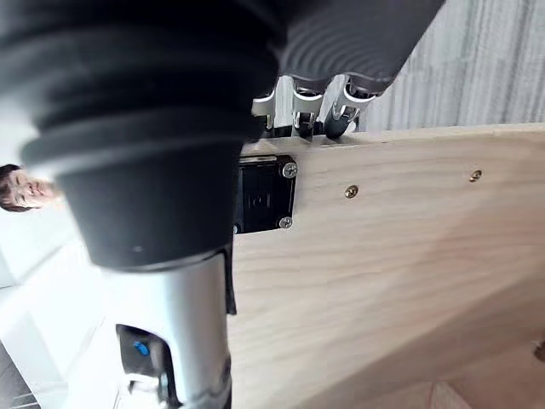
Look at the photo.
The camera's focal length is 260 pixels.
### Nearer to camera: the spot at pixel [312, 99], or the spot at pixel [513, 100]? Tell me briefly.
The spot at pixel [312, 99], it seems.

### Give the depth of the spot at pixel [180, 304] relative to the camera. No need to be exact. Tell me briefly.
It's 3 inches away.

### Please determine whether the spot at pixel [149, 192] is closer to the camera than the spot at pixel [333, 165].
yes

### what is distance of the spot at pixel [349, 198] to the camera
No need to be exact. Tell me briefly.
I'd say 8 inches.

